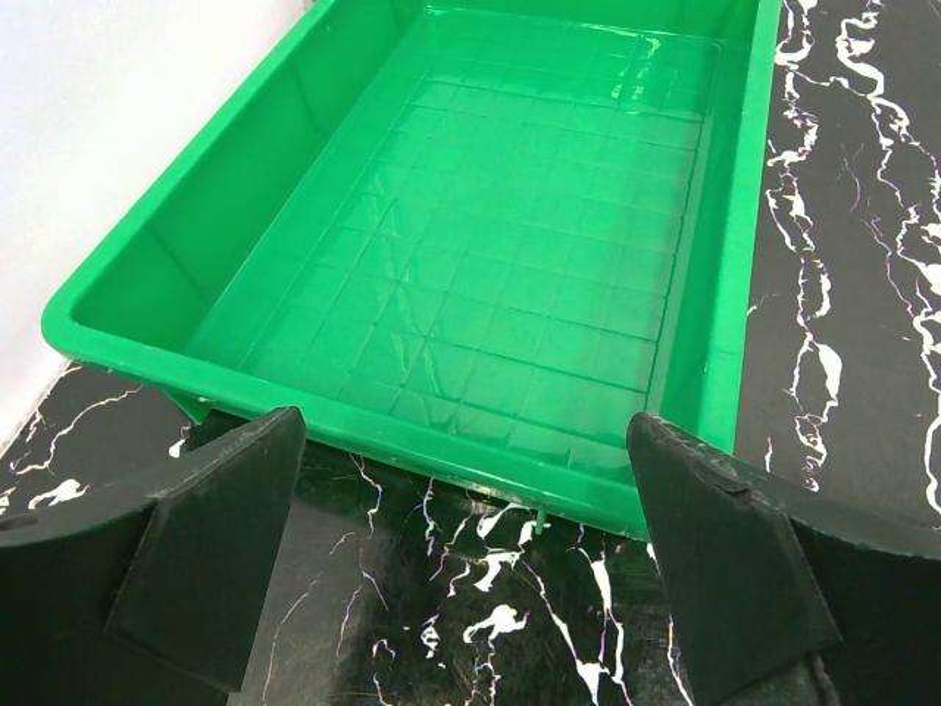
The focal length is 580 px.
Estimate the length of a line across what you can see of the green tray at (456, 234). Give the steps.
Real size ≈ 24.7 cm
Edge pixels: (131, 208), (748, 272)
Size in the image = √((748 - 131)² + (272 - 208)²) = 620 px
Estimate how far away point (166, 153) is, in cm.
36.0
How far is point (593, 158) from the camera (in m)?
0.327
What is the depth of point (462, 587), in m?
0.211
